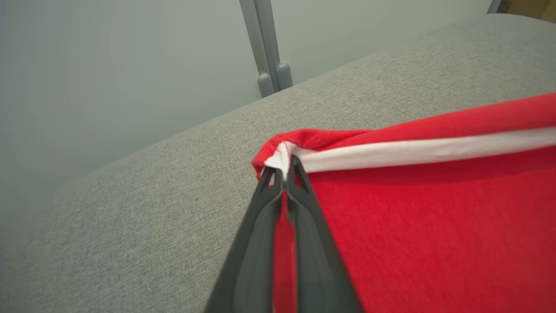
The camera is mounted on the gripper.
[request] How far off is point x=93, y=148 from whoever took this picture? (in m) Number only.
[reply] 0.423
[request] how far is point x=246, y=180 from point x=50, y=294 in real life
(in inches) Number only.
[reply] 6.0
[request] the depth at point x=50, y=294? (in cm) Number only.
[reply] 12.6
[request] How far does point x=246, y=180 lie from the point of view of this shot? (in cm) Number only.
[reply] 17.7
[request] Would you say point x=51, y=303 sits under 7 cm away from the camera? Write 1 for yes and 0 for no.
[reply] 0
